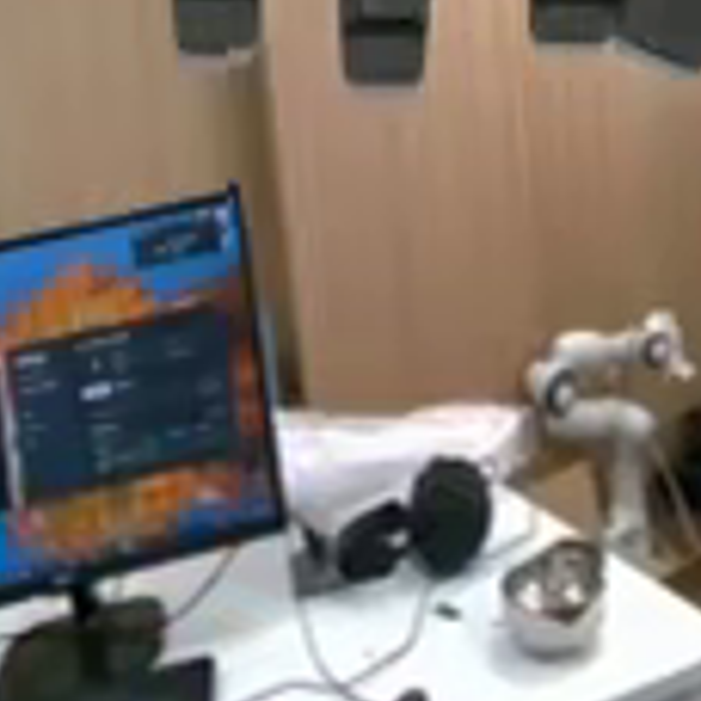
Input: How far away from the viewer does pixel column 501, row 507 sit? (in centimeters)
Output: Looks like 123.4 centimeters.
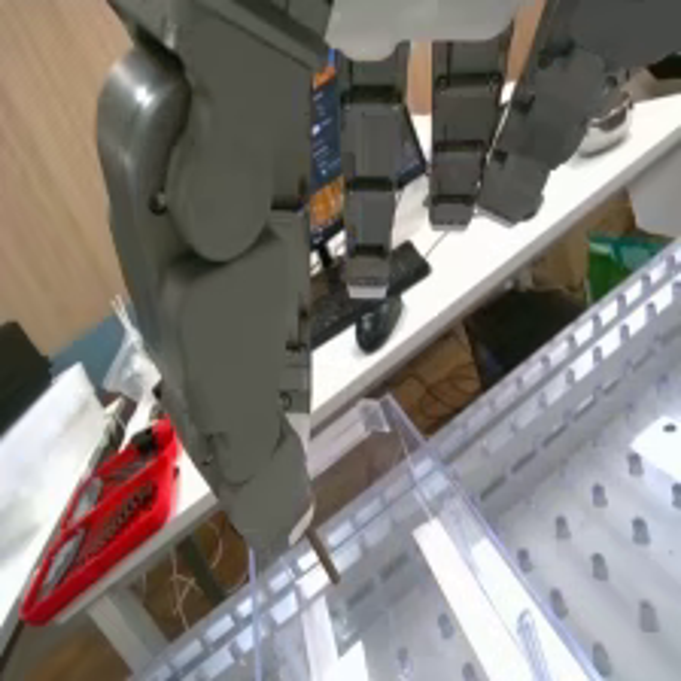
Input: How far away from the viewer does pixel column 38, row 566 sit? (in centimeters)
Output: Looks like 69.8 centimeters.
